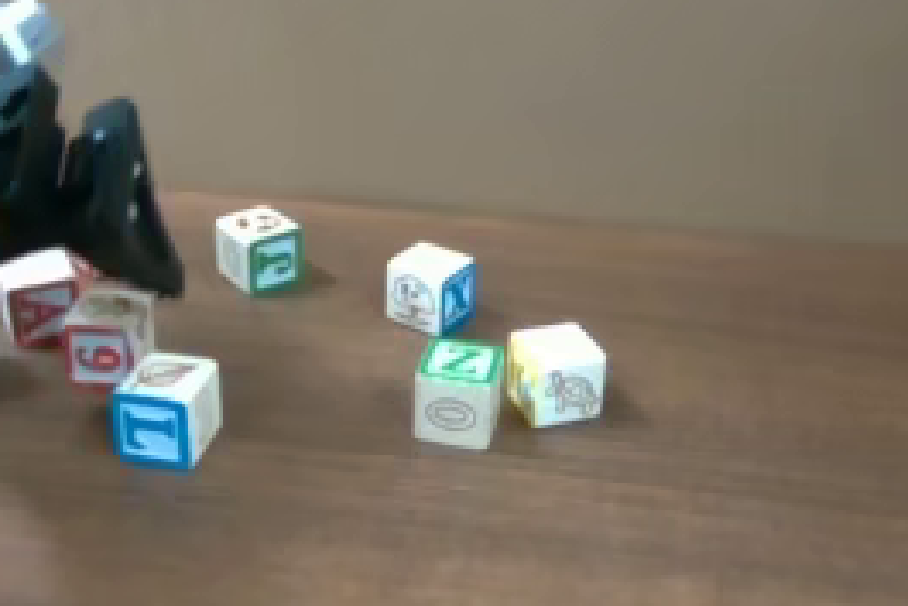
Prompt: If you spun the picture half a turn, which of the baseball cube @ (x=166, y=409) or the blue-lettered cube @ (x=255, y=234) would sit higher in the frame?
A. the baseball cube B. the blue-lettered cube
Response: A

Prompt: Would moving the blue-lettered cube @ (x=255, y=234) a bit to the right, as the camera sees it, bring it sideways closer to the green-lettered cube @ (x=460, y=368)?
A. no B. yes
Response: B

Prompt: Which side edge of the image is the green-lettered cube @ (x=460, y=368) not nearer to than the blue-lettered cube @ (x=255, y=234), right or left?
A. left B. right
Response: A

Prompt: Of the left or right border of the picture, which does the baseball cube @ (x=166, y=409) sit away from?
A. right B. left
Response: A

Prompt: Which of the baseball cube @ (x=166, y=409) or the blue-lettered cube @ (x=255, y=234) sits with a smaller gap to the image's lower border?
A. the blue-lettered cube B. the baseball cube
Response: B

